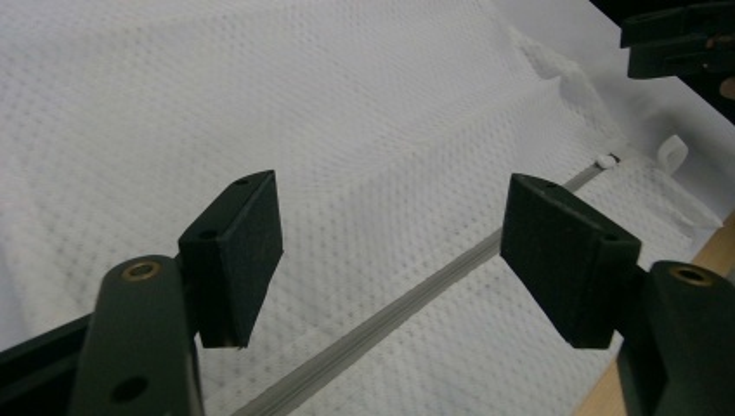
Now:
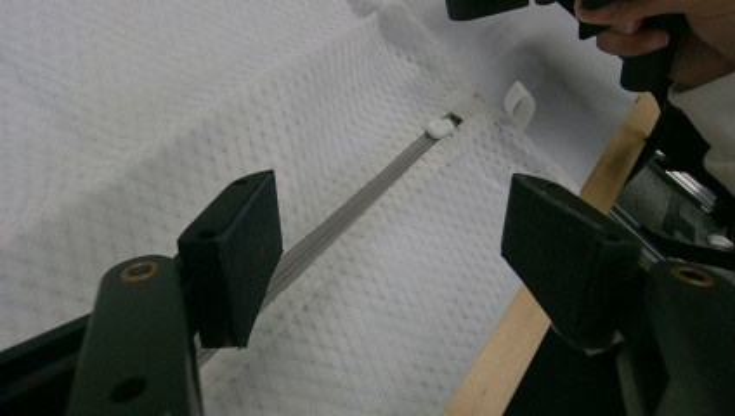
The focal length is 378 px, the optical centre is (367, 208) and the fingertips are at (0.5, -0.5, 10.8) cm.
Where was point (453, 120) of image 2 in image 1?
[614, 158]
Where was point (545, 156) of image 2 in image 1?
[690, 195]
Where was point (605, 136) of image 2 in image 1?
out of view
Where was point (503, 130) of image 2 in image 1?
[654, 171]
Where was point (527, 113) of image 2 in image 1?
[678, 160]
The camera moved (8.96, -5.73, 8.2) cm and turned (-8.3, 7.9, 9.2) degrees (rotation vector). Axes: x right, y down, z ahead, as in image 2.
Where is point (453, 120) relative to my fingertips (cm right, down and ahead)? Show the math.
Match in image 1: (614, 158)
Lens distortion: small
With the camera's turn undone = (614, 158) rotated by (8.3, -7.9, -9.2) degrees = (538, 73)
Parallax in x = 538 - 453 = 85 px
Pixels from centre = 538 - 367 = 171 px
Depth = (focal length × move right - pixels from centre × move ahead) / parallax = (378 × 8.96 - 171 × 8.2) / 85 = (3386.88 - 1402.2) / 85 = 1984.68 / 85 = 23.3 cm
Right of the camera = (x - centre x) × depth / focal length = (453 - 367) × 23.3 / 378 = 5.3 cm
Down from the camera = (y - centre y) × depth / focal length = (120 - 208) × 23.3 / 378 = -5.4 cm
Offset = (right, down, depth) - fingertips = (5.3, -5.4, 23.3) - (0.5, -0.5, 10.8) = (4.8, -4.9, 12.5) cm
Between the fingers? no
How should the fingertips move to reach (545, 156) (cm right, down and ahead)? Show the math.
Match in image 1: (690, 195)
Lens distortion: small
With the camera's turn undone = (690, 195) rotated by (8.3, -7.9, -9.2) degrees = (606, 100)
Parallax in x = 606 - 545 = 61 px
Pixels from centre = 606 - 367 = 239 px
Depth = (focal length × move right - pixels from centre × move ahead) / parallax = (378 × 8.96 - 239 × 8.2) / 61 = (3386.88 - 1959.8) / 61 = 1427.08 / 61 = 23.4 cm
Right of the camera = (x - centre x) × depth / focal length = (545 - 367) × 23.4 / 378 = 11.0 cm
Down from the camera = (y - centre y) × depth / focal length = (156 - 208) × 23.4 / 378 = -3.2 cm
Offset = (right, down, depth) - fingertips = (11.0, -3.2, 23.4) - (0.5, -0.5, 10.8) = (10.5, -2.7, 12.6) cm
Between the fingers? no
